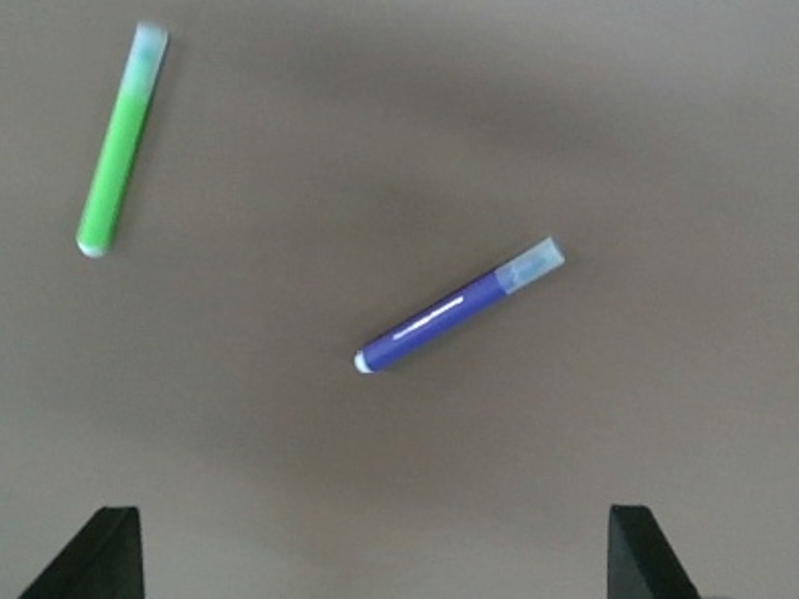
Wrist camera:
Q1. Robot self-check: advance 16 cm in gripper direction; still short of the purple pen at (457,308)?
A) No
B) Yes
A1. B

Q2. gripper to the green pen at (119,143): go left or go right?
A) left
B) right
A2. A

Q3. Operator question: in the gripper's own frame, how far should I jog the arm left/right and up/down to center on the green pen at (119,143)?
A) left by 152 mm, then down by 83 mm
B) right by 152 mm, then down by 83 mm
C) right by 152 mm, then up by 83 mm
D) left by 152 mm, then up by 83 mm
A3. D

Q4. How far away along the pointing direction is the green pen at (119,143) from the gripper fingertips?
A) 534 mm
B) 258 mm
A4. B

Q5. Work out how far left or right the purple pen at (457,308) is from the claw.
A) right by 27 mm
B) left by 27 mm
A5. A

